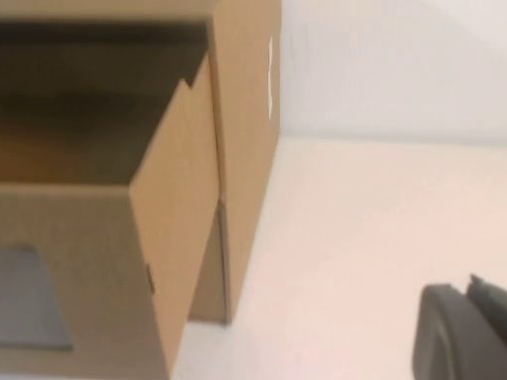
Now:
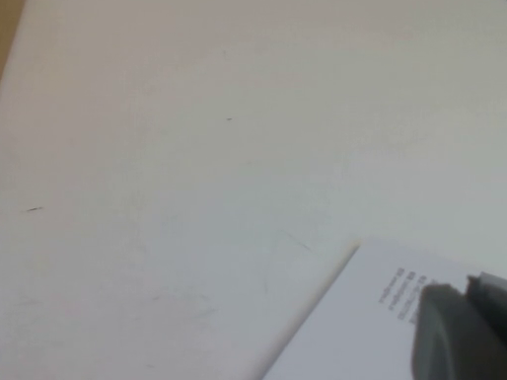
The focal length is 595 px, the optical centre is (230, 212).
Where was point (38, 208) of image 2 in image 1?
out of view
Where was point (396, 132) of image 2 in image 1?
out of view
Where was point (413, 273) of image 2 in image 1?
out of view
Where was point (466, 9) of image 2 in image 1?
out of view
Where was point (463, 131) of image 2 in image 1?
out of view
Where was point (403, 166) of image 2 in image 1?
out of view
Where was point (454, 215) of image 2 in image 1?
out of view
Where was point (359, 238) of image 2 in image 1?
out of view
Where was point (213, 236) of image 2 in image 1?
out of view
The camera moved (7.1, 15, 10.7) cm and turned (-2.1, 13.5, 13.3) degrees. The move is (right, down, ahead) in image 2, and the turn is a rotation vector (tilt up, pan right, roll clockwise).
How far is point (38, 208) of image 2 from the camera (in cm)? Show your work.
Match in image 1: out of view, so can't triangulate
Depth by eye: about 35.6 cm
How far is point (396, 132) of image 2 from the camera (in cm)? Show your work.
Match in image 1: out of view, so can't triangulate
Depth by eye: about 38.4 cm
